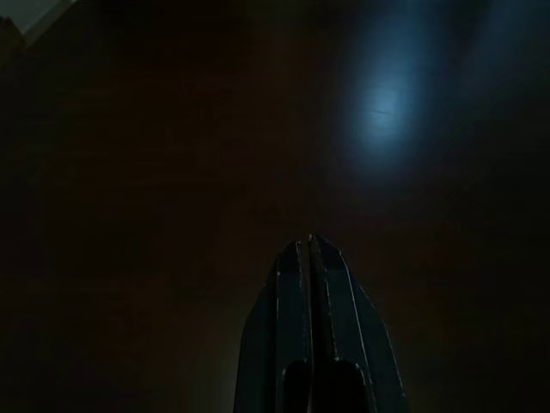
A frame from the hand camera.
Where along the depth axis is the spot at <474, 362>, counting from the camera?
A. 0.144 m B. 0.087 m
A.

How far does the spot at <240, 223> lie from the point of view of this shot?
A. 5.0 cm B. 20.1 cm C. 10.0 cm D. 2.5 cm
B.

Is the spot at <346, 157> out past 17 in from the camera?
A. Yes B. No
B.

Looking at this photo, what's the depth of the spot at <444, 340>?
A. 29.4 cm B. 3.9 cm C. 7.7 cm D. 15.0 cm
D.

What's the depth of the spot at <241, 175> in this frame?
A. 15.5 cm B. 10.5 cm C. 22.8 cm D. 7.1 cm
C.

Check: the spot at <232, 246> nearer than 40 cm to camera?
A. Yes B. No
A.

